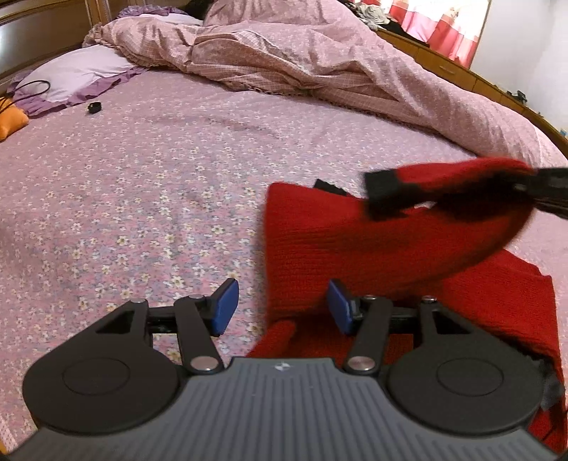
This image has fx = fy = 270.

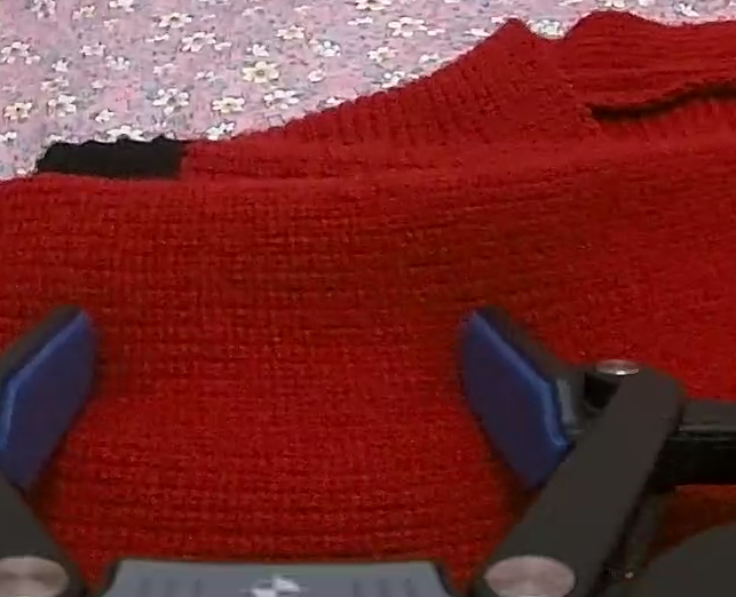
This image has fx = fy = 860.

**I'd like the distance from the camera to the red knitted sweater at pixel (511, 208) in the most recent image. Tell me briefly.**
17.0 cm from the camera.

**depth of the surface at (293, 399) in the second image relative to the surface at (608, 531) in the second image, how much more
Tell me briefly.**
About 8.2 cm further away.

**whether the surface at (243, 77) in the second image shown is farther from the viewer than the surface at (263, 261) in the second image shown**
Yes.

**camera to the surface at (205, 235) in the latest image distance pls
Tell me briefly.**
I'd estimate 16.3 cm.

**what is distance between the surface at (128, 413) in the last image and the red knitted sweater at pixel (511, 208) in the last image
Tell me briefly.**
They're about 8.4 cm apart.

